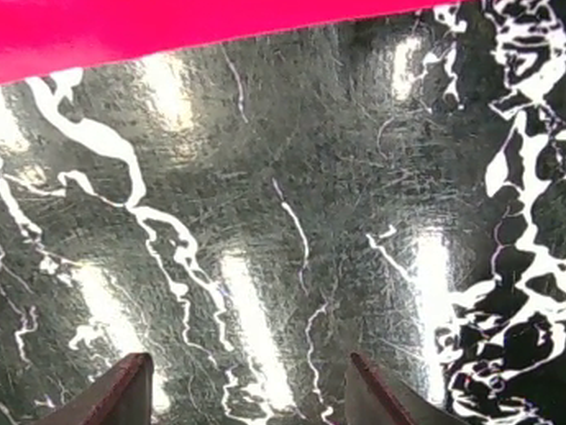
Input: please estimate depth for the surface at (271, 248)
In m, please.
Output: 0.236 m
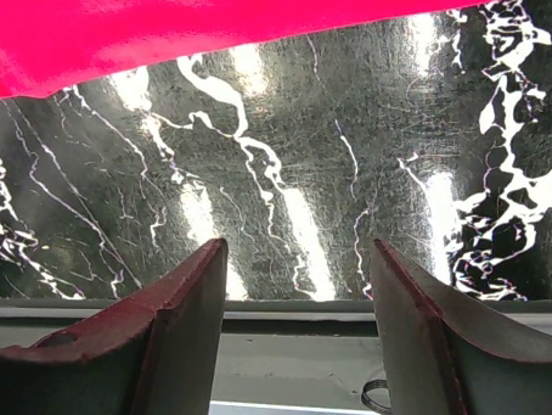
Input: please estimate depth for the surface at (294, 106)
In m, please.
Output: 0.231 m
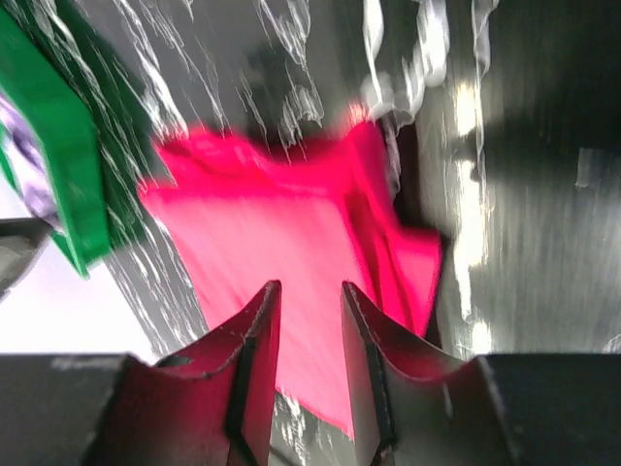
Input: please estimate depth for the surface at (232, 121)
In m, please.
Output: 0.248 m
